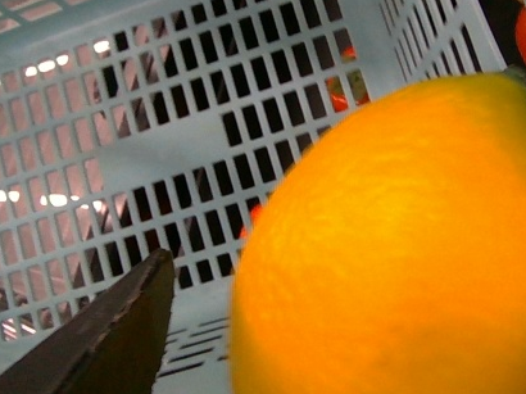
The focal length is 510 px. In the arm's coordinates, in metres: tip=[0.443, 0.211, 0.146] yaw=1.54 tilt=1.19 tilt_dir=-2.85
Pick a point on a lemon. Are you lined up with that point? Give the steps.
Lemon: pixel (408, 263)
Spot straight below the gripper: (364, 269)
Offset right in the image ≈ 0.019 m
Offset up in the image ≈ -0.007 m
Image right, in the arm's axes = (cos(yaw), sin(yaw)) = (cos(1.54), sin(1.54)) = (0.031, 1.000)
Image up, in the arm's axes = (-sin(yaw), cos(yaw)) = (-1.000, 0.031)
Move = offset right × image right + offset up × image up = 0.019 × (0.031, 1.000) + (-0.007) × (-1.000, 0.031) = (0.008, 0.019) m
New position = tip + move = (0.443, 0.211) + (0.008, 0.019) = (0.451, 0.230) m
Distance to move = √(0.008² + 0.019²) = 0.021 m
Lined up (within 0.02 m)? 0.021 ≥ 0.02, so no
